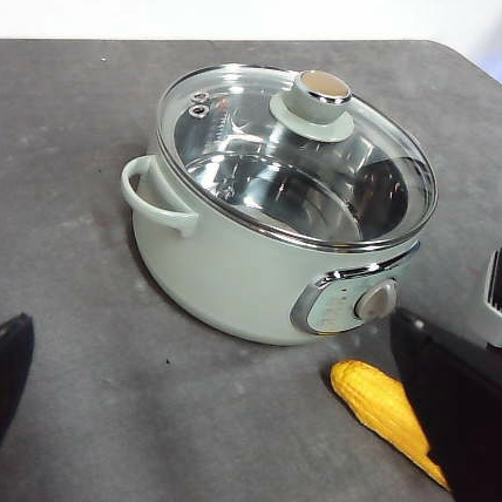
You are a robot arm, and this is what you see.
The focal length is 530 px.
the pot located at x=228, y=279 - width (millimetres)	204
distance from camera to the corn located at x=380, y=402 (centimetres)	40
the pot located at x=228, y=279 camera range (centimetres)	39
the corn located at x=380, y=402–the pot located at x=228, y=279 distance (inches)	6
